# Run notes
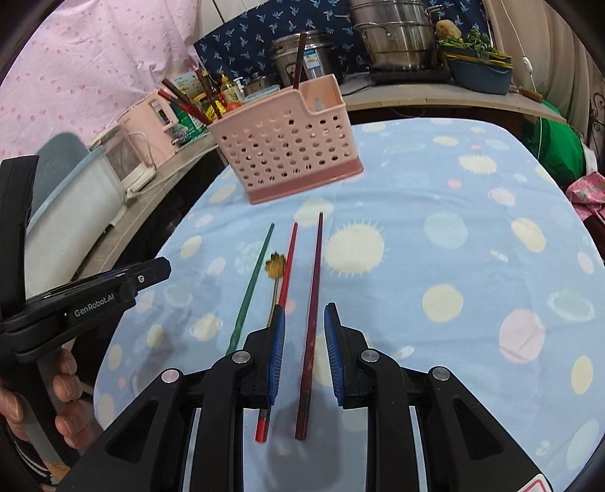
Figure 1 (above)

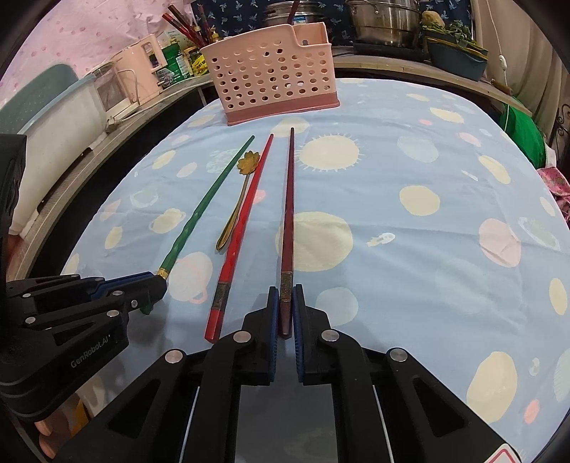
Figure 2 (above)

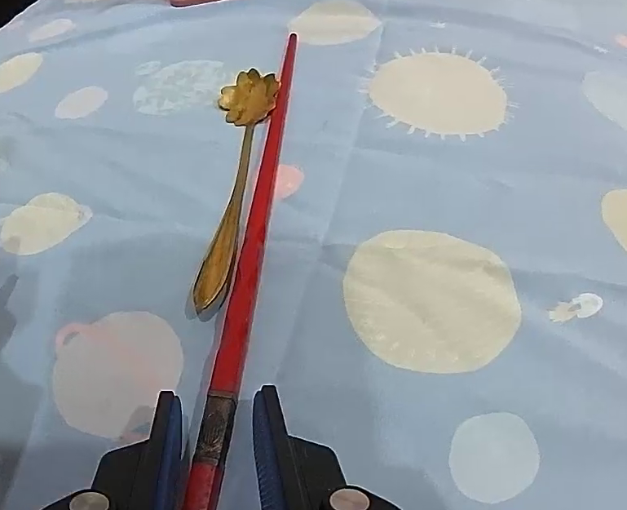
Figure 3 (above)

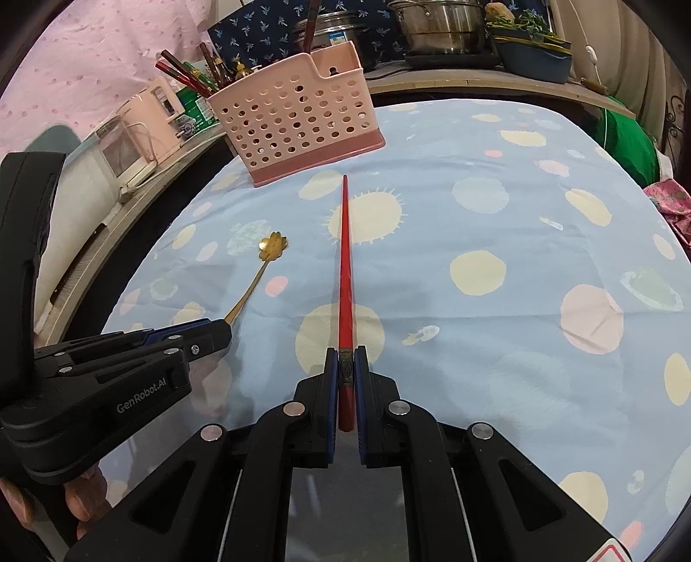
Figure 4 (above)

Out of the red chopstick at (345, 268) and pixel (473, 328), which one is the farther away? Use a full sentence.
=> Ranking the red chopstick at (345, 268) and pixel (473, 328) by depth, the farther comes out as the red chopstick at (345, 268).
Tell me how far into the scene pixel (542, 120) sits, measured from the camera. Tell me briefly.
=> The camera is separated from pixel (542, 120) by 26.9cm.
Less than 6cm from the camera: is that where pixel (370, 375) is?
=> Nope.
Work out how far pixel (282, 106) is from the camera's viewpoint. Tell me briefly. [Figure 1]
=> The distance from the camera to pixel (282, 106) is 24.9cm.
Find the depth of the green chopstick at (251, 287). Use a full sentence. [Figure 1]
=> The green chopstick at (251, 287) has a depth from the camera of 24.8cm.
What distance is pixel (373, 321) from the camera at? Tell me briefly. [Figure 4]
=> The estimated depth of pixel (373, 321) from the camera is 15.2cm.
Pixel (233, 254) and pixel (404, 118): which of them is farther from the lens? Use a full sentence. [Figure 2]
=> Between pixel (233, 254) and pixel (404, 118), the object deeper in the scene is pixel (404, 118).
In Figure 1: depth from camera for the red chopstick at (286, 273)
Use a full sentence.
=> Relative to the camera, the red chopstick at (286, 273) sits at a depth of 24.3cm.
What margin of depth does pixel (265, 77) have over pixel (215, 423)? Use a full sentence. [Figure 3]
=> Along the optical axis, pixel (265, 77) is offset behind pixel (215, 423) by 9.0cm.
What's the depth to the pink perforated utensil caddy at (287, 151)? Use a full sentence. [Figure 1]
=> The camera sees the pink perforated utensil caddy at (287, 151) at a depth of 29.7cm.
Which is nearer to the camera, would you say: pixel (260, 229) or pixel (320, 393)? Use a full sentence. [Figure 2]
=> Of the two, pixel (260, 229) and pixel (320, 393), the one nearest the camera is pixel (320, 393).
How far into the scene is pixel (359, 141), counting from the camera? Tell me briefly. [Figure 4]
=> The distance between the lens and pixel (359, 141) is 29.2cm.
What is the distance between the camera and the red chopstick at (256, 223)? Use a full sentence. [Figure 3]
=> From the lens, the red chopstick at (256, 223) is about 16.8cm away.
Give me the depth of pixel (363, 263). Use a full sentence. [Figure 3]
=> Relative to the camera, pixel (363, 263) sits at a depth of 15.7cm.
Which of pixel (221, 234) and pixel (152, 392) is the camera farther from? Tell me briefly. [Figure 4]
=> For pixel (221, 234) versus pixel (152, 392), the deeper object is pixel (221, 234).
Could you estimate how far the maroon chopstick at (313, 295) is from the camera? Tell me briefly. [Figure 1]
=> The maroon chopstick at (313, 295) sits 21.4cm from the camera.
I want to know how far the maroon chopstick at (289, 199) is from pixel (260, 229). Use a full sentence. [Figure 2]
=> Going straight from the maroon chopstick at (289, 199) to pixel (260, 229) covers 3.5cm.
